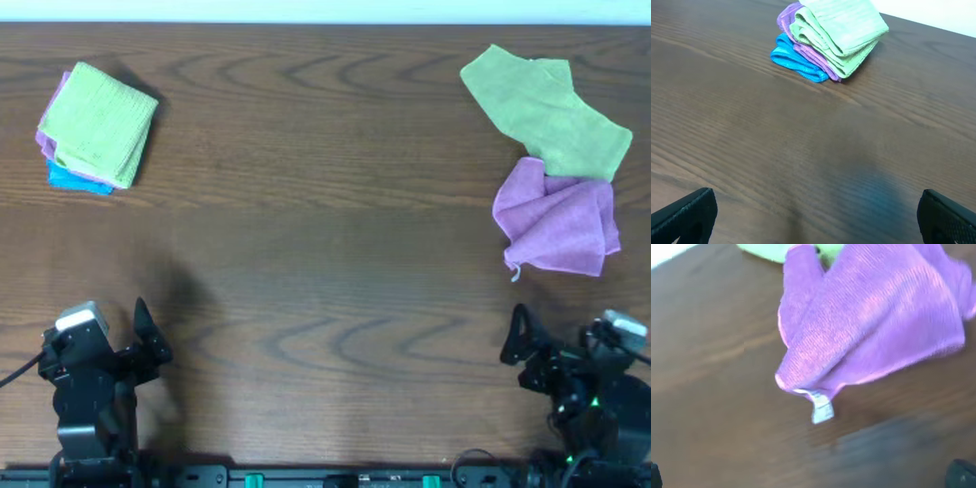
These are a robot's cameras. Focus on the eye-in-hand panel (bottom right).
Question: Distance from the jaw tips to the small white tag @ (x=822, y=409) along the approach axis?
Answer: 13.0 centimetres

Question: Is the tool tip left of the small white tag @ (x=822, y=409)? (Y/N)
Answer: Y

